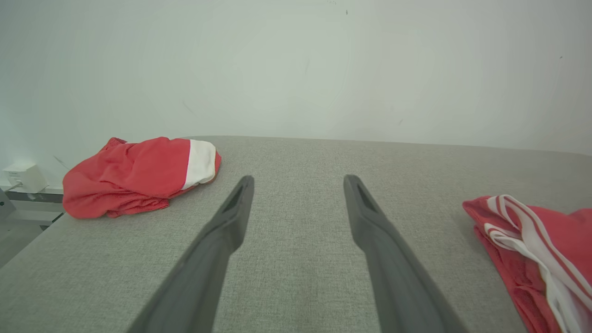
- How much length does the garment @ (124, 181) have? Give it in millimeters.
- 194 millimeters.
